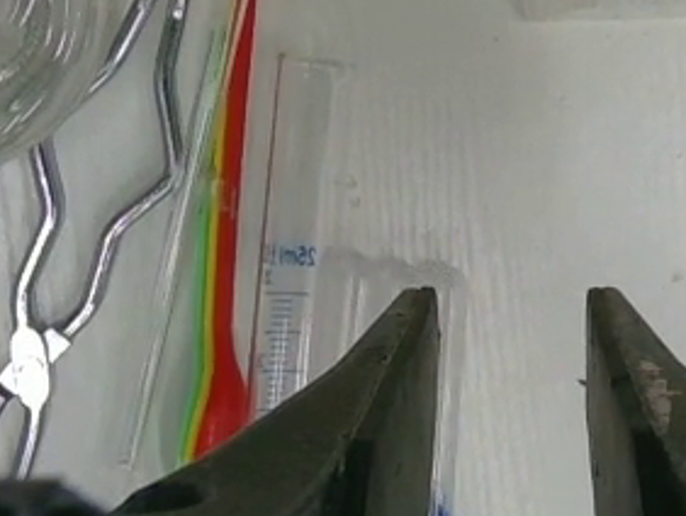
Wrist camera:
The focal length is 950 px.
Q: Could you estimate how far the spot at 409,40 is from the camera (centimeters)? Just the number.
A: 25.5
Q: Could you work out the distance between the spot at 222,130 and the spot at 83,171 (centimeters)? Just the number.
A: 3.4
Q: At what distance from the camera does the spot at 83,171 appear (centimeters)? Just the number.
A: 24.5
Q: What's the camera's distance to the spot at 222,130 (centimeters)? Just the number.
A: 24.7
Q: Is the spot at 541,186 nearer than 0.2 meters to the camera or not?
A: No
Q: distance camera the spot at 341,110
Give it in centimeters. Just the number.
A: 25.4
